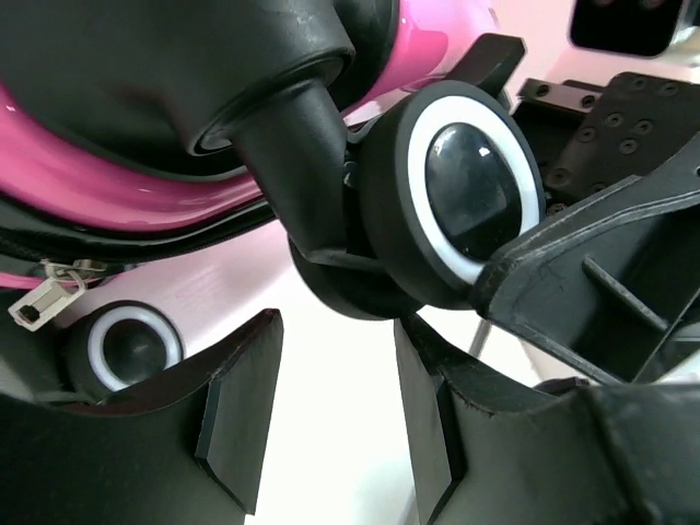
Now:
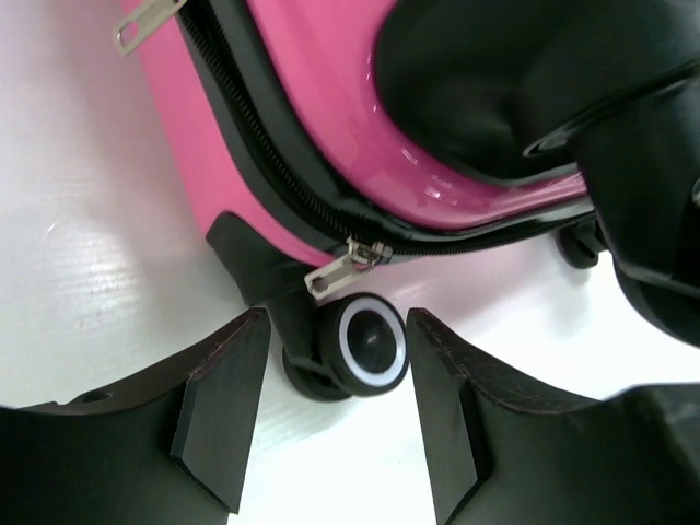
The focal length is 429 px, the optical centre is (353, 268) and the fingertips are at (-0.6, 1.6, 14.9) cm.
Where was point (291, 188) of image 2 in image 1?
out of view
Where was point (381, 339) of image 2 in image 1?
[151, 345]
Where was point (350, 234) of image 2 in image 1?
[43, 255]
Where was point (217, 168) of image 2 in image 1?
out of view
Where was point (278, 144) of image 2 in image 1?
out of view
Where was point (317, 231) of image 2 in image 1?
[6, 256]
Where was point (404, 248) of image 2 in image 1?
[118, 260]
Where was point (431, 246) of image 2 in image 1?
[152, 252]
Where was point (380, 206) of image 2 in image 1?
[70, 220]
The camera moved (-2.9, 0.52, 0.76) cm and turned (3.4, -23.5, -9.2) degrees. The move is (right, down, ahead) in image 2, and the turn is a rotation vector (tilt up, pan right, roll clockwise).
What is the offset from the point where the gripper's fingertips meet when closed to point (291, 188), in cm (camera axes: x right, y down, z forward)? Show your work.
Same point in image 1: out of view, so can't triangulate
Estimated depth ≈ 14.4 cm
Right of the camera = (x - centre x) × depth / focal length = (291 - 353) × 14.4 / 429 = -2.1 cm
Down from the camera = (y - centre y) × depth / focal length = (188 - 268) × 14.4 / 429 = -2.7 cm
Offset = (right, down, depth) - fingertips = (-2.1, -2.7, 14.4) - (-0.6, 1.6, 14.9) = (-1.5, -4.3, -0.5) cm
Would the fingertips close on that exact spot? no
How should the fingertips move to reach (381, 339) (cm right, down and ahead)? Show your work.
Same point in image 1: (151, 345)
Lens distortion: small
Corrected for the turn = (151, 345) rotated by (-3.4, 23.5, 9.2) degrees = (328, 346)
Disparity in x = 328 - 381 = -53 px
Pixels from centre = 328 - 353 = -25 px
Depth = (focal length × move right - pixels from centre × move ahead) / disparity = (429 × (-2.9) - (-25) × 0.76) / (-53) = (-1244.1 - (-19)) / (-53) = -1225.1 / (-53) = 23.1 cm
Right of the camera = (x - centre x) × depth / focal length = (381 - 353) × 23.1 / 429 = 1.5 cm
Down from the camera = (y - centre y) × depth / focal length = (339 - 268) × 23.1 / 429 = 3.8 cm
Offset = (right, down, depth) - fingertips = (1.5, 3.8, 23.1) - (-0.6, 1.6, 14.9) = (2.1, 2.2, 8.2) cm
Would the fingertips close on that exact spot? no
